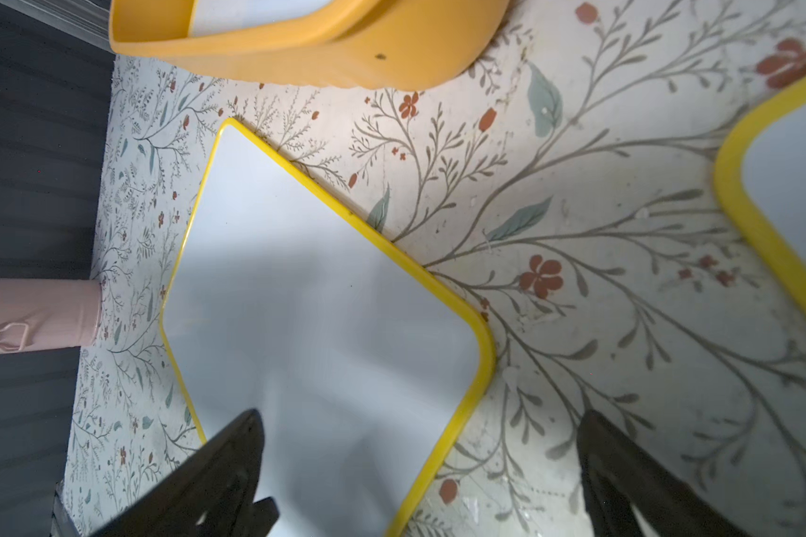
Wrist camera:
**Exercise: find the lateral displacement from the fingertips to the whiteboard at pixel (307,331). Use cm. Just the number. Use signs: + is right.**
-7.3

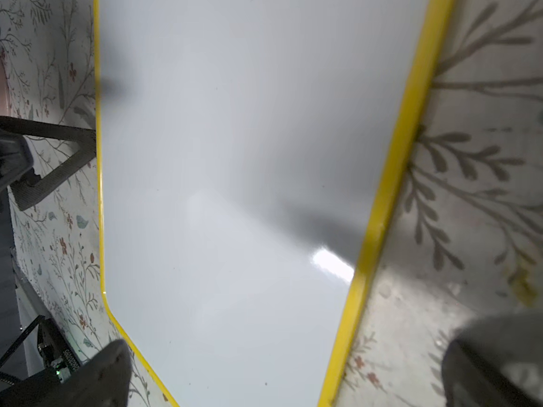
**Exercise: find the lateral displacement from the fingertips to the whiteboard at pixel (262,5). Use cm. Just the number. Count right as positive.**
-1.2

